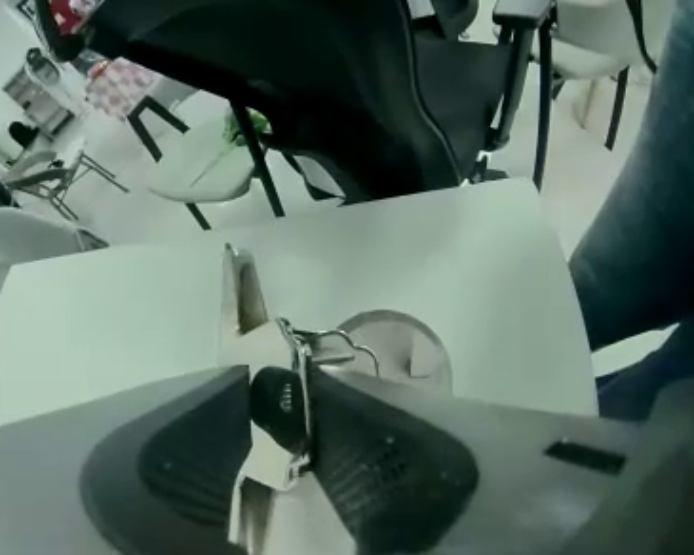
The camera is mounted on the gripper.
> Distance from the point at 514,249 to the point at 50,128? In feet, please.
around 19.5 ft
> Depth to the point at 37,57, please. In feet, please.
around 5.5 ft
> How much farther away does the point at 27,88 sit than the point at 75,194? In feet, please.
around 1.1 ft
